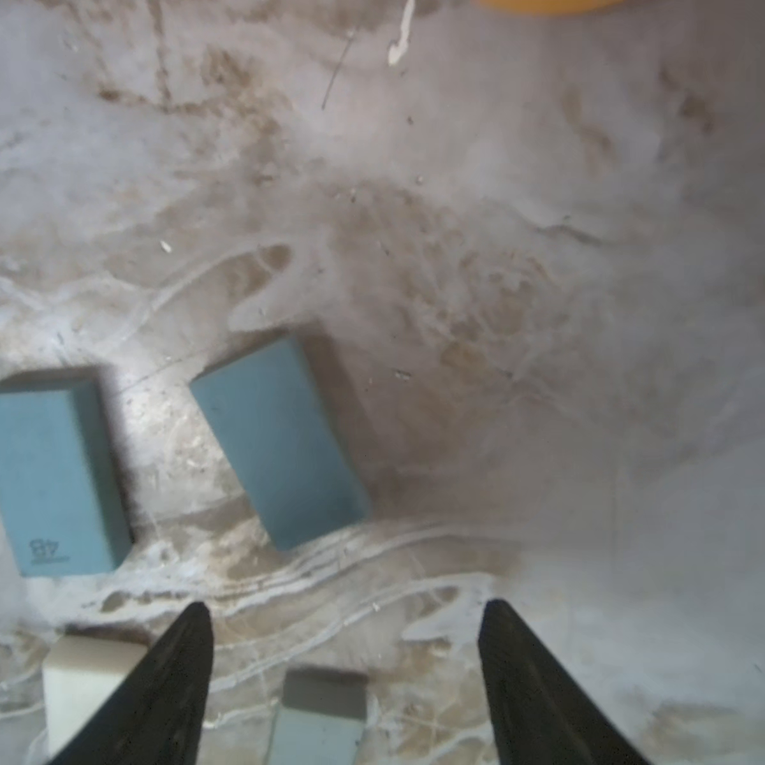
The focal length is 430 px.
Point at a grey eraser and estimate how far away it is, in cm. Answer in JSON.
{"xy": [322, 707], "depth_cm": 11.9}
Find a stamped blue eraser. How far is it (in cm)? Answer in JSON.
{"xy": [49, 471], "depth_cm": 9.6}
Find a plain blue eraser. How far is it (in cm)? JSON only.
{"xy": [283, 439], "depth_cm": 9.4}
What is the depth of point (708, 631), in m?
0.122
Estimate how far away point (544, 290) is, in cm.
9.5
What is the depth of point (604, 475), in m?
0.108
